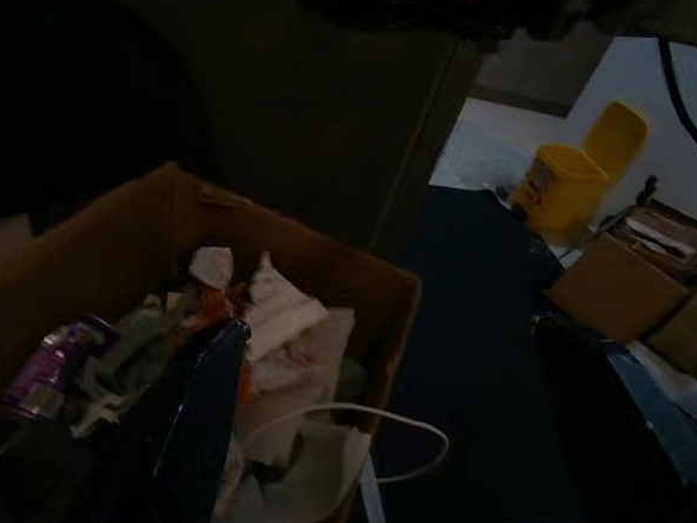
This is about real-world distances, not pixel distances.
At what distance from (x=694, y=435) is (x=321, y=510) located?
299mm

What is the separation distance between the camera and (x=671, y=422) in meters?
0.070

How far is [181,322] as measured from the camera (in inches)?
17.51

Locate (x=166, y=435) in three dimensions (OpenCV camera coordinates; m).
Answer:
(-0.026, 0.025, 0.070)

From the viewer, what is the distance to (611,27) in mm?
194

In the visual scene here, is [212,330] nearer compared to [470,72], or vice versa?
[212,330]

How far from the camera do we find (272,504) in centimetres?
33.2

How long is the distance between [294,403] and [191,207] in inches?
10.66

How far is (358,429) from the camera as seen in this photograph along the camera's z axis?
385 mm

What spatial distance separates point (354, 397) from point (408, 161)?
40.0 cm

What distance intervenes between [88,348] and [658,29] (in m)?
0.465

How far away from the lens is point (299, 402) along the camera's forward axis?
1.279ft

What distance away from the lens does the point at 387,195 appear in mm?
769

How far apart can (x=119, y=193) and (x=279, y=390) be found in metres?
0.252

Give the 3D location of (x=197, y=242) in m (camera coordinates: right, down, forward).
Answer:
(-0.175, -0.022, 0.566)

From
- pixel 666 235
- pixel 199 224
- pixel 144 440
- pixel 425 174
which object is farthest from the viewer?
pixel 666 235

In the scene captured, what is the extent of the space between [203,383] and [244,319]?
1.230ft

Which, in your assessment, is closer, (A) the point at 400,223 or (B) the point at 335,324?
(B) the point at 335,324

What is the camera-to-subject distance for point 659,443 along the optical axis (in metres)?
0.067

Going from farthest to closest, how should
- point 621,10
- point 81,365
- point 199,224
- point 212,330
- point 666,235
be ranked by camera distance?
point 666,235 → point 199,224 → point 81,365 → point 621,10 → point 212,330

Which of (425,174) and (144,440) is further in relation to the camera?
(425,174)

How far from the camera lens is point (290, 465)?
1.170ft

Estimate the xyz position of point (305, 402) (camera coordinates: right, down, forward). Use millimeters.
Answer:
(-34, 113, 391)
